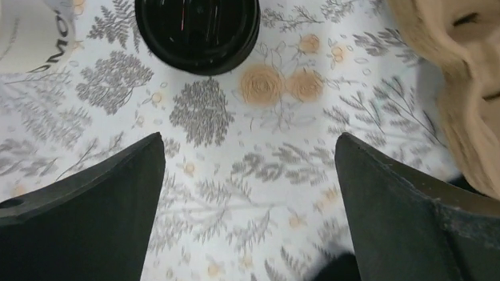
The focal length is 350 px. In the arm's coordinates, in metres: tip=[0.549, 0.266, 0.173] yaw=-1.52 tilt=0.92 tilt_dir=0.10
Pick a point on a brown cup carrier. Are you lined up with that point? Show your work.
Brown cup carrier: pixel (493, 46)
Spot straight below the gripper: (263, 126)
Gap right in the picture ≈ 0.158 m
Gap up in the picture ≈ 0.055 m
Picture right, in the arm's axes = (cos(yaw), sin(yaw)) = (cos(-1.52), sin(-1.52)) = (0.051, -0.999)
Picture up, in the arm's axes = (-sin(yaw), cos(yaw)) = (0.999, 0.051)
Move = gap right × picture right + gap up × picture up = 0.158 × (0.051, -0.999) + 0.055 × (0.999, 0.051) = (0.063, -0.155) m
New position = tip + move = (0.549, 0.266) + (0.063, -0.155) = (0.612, 0.111) m
Length of the move = √(0.063² + (-0.155)²) = 0.167 m
Lined up (within 0.02 m)? 0.167 ≥ 0.02, so no
